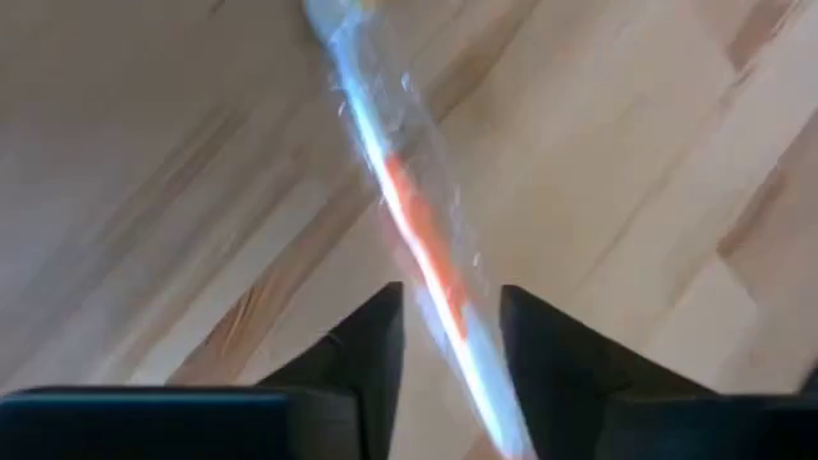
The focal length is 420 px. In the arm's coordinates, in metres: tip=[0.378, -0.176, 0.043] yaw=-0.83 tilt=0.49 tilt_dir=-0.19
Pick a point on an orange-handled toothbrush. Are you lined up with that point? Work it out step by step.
Orange-handled toothbrush: at (412, 220)
Where the gripper would land: (416, 290)
Gap right in the picture ≈ -0.002 m
Gap up in the picture ≈ 0.022 m
Picture right, in the arm's axes = (cos(yaw), sin(yaw)) = (cos(-0.83), sin(-0.83)) = (0.675, -0.738)
Picture up, in the arm's axes = (-sin(yaw), cos(yaw)) = (0.738, 0.675)
Move = gap right × picture right + gap up × picture up = -0.002 × (0.675, -0.738) + 0.022 × (0.738, 0.675) = (0.015, 0.016) m
New position = tip + move = (0.378, -0.176) + (0.015, 0.016) = (0.393, -0.160) m
Distance to move = √(0.015² + 0.016²) = 0.022 m
Lined up (within 0.02 m)? 0.022 ≥ 0.02, so no
